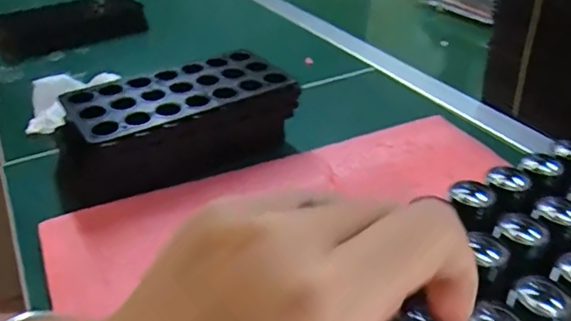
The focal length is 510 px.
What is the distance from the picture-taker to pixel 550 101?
52.9 centimetres

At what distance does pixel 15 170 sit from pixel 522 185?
447 mm

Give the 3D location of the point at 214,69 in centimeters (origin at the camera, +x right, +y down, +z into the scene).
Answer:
(-6.8, -8.7, 49.1)

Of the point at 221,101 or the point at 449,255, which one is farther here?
the point at 221,101

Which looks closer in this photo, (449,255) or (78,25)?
(449,255)

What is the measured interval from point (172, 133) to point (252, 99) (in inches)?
3.06

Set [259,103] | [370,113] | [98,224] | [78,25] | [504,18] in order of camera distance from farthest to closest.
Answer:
[78,25] > [370,113] > [504,18] > [259,103] > [98,224]

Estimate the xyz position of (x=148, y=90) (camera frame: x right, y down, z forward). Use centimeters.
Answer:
(-12.1, -6.2, 45.4)

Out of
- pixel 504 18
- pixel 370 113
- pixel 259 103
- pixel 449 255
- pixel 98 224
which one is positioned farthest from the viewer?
pixel 370 113

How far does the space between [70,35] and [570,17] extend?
638 millimetres

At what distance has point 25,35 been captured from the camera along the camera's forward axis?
2.320 feet

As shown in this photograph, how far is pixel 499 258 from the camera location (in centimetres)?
22.4

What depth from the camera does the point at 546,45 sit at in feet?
1.651

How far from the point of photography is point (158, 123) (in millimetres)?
410

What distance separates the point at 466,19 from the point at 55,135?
0.700 m

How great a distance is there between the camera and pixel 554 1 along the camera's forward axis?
18.83 inches

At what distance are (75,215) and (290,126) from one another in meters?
0.294

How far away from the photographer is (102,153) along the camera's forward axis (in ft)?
1.321

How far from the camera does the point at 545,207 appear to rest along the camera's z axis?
0.832 ft

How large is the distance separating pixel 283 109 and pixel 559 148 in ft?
0.807

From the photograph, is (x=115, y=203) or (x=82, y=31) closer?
(x=115, y=203)

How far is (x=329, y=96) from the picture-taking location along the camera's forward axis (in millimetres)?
632

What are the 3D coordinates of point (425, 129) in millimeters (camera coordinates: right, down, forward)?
(140, -31, 514)
